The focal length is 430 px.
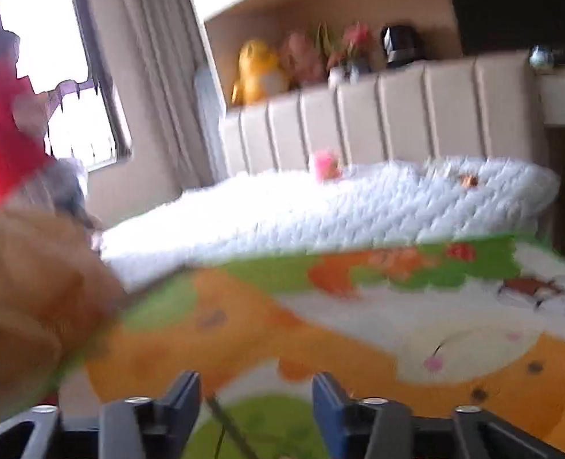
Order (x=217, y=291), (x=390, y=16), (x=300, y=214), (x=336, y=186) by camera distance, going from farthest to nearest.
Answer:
(x=390, y=16) → (x=336, y=186) → (x=300, y=214) → (x=217, y=291)

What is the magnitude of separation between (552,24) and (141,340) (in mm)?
1620

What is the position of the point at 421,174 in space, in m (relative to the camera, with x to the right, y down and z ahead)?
(0.392, -0.160, 1.157)

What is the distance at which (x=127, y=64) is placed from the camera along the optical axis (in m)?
2.42

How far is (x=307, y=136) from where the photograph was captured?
1655 millimetres

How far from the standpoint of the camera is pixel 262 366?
0.38 meters

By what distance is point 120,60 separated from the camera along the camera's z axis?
7.875 ft

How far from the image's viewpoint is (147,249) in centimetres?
105.3

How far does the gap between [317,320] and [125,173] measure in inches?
91.23

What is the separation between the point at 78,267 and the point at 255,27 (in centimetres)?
186.3

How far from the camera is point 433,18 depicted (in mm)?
1592

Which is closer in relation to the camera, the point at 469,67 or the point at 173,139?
the point at 469,67

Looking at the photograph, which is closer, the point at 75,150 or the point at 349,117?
the point at 349,117

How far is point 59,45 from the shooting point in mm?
2200

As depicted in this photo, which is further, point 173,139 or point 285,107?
point 173,139

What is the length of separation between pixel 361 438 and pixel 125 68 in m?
2.75

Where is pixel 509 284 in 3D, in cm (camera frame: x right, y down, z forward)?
(32.4, 6.9, 54.5)

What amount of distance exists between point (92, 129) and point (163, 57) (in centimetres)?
63.6

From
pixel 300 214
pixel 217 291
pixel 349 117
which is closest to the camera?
pixel 217 291

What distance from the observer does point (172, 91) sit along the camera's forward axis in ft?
8.35

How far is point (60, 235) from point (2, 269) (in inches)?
4.72

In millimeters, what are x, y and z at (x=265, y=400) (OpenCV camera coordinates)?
(-14, 146, 347)

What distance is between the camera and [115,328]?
49.9cm
